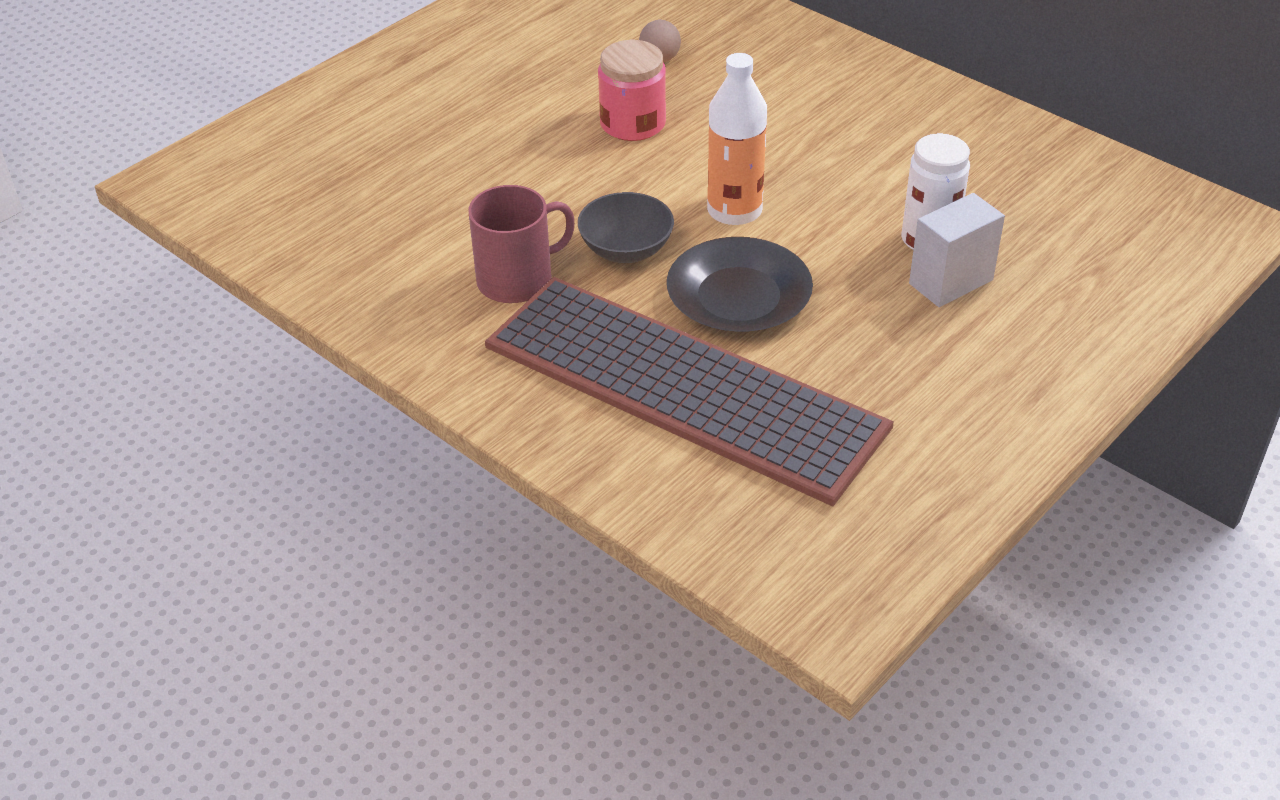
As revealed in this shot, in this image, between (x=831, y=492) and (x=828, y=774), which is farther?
(x=828, y=774)

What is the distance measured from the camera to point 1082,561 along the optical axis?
7.867 feet

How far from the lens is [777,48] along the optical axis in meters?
2.183

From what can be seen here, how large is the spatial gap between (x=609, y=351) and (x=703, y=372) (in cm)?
10.7

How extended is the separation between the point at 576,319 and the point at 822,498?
362 millimetres

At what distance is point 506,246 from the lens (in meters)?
1.756

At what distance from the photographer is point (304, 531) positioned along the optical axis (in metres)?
2.464

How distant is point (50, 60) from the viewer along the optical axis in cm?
342.6

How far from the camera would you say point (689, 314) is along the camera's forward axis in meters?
1.766

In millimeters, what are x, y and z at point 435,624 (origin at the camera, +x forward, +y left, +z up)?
(2332, 299, -328)

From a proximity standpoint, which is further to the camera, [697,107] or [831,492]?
[697,107]

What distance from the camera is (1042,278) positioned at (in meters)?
1.831

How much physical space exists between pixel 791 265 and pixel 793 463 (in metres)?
0.313

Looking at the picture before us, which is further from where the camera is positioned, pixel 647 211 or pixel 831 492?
pixel 647 211

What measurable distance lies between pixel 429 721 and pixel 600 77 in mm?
910

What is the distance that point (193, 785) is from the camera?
2.146 meters

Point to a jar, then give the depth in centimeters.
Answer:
(632, 90), 197.4 centimeters

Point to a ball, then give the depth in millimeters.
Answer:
[662, 37], 2120 millimeters

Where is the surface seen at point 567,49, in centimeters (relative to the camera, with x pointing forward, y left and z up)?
(219.0, 10.0, 48.1)
